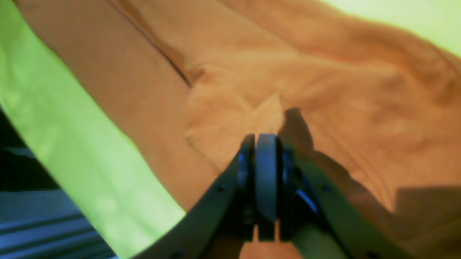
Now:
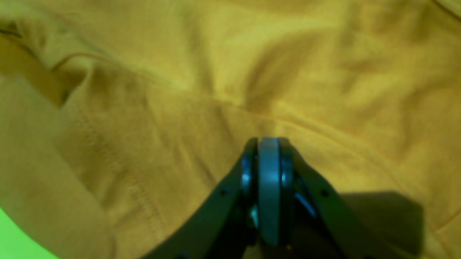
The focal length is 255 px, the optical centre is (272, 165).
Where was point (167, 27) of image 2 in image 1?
[236, 90]
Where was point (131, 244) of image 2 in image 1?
hidden
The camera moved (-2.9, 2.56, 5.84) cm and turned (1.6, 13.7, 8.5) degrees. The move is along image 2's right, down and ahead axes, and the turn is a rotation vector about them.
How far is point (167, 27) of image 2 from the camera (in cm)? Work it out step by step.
Same point in image 1: (236, 90)
Lens distortion: small
Without the rotation = (236, 90) rotated by (-1.6, -13.7, -8.5) degrees = (160, 104)
Shift in y = 104 - 27 = 77 px
Pixels from centre = 104 - 165 = -61 px
Depth = (focal length · move down - pixels from centre · move ahead) / shift = (255 · 2.56 - (-61) · 5.84) / 77 = (652.8 - (-356.24)) / 77 = 1009.04 / 77 = 13.1 cm
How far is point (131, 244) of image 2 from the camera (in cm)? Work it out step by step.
Same point in image 1: hidden, so can't triangulate
Depth ≈ 13.0 cm
